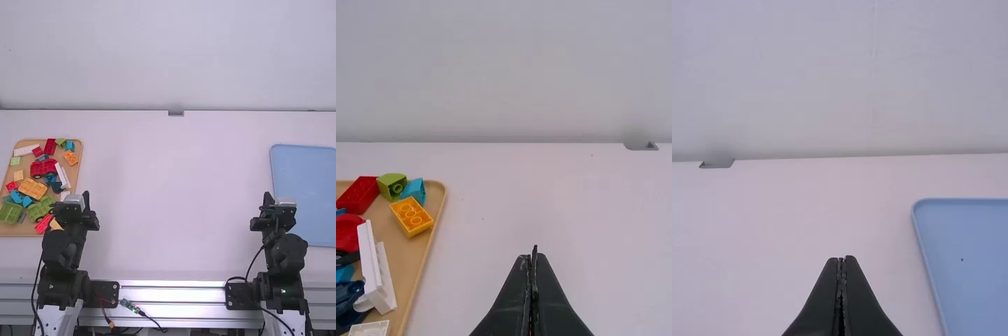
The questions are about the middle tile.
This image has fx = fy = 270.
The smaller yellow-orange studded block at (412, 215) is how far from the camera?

roughly 35.0cm

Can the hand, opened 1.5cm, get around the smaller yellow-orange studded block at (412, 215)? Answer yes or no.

no

